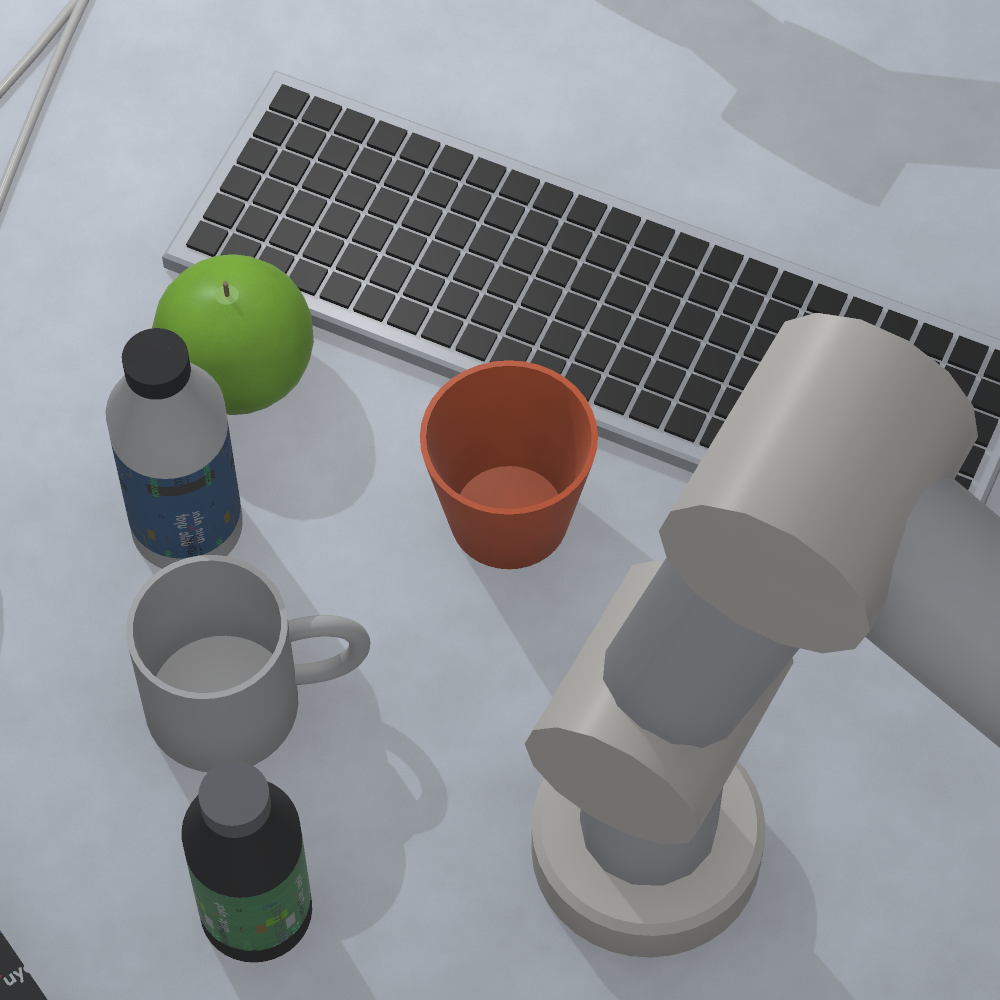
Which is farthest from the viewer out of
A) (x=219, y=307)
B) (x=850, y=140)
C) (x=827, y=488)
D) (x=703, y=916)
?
(x=850, y=140)

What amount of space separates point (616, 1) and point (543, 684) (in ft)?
1.354

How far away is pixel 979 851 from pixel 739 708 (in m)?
0.267

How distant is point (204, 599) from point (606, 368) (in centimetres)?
24.3

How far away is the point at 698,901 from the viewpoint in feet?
4.665

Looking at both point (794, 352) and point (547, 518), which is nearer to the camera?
point (794, 352)

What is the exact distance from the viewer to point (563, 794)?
1.344 m

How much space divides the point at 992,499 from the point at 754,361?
0.449 feet

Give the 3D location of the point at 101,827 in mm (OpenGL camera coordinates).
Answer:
(-187, -153, -1479)

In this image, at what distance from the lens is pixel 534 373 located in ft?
4.954

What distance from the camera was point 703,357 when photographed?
62.31 inches

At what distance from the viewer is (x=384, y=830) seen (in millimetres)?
1477

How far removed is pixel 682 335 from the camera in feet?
5.213

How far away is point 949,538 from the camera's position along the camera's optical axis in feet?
3.566

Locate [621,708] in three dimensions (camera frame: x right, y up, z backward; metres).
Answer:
(0.049, -0.085, -1.284)

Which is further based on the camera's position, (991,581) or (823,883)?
(823,883)

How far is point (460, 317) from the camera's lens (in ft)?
5.244
